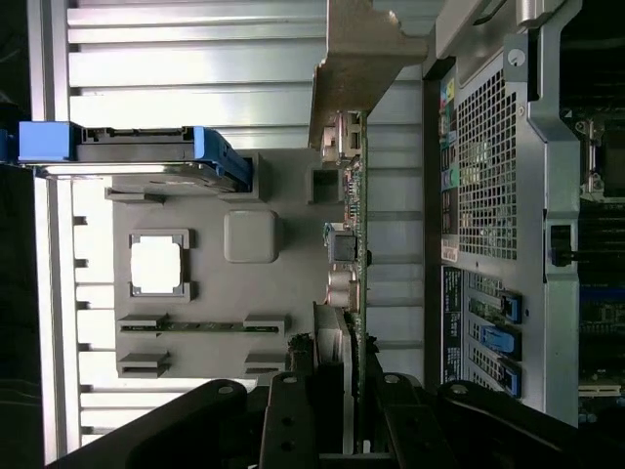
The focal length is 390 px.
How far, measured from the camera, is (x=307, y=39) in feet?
1.14

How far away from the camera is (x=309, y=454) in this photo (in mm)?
73

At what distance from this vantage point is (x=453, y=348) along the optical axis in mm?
337

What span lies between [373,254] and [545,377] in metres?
0.18

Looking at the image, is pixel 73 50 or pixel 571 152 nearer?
pixel 571 152

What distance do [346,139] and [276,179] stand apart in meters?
0.23

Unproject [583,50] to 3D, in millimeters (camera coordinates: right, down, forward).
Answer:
(231, -160, 322)

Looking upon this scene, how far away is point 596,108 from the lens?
324 millimetres

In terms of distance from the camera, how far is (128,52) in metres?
0.35

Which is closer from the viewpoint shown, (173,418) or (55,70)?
(173,418)

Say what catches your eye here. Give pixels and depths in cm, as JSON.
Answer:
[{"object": "computer case", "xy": [488, 176], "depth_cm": 24.3}, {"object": "gpu", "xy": [354, 245], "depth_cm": 13.6}]

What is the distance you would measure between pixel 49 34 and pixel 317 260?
32.7 centimetres

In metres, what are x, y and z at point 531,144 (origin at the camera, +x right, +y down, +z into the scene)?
(0.111, -0.048, 0.192)

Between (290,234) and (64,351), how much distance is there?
24.3cm

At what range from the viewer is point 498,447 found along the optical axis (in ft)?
0.29

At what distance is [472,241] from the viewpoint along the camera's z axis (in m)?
0.27

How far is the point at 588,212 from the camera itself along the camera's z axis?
32.8 centimetres

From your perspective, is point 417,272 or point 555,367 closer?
point 555,367
